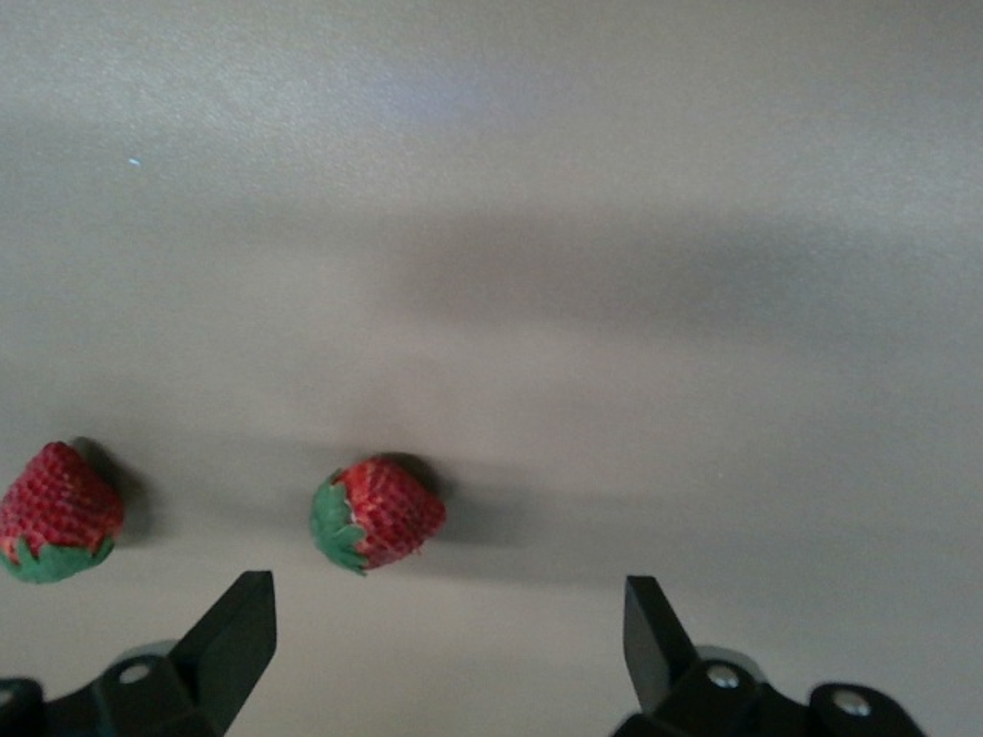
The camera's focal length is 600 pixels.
For alignment with the strawberry at [59, 510], the direction of travel is left.
Per the wrist feed, pointing the jaws at the strawberry at [59, 510] needs a move up.
Ignoring sideways offset, the strawberry at [59, 510] is ahead of the fingertips along the tool axis by 0.6 centimeters.
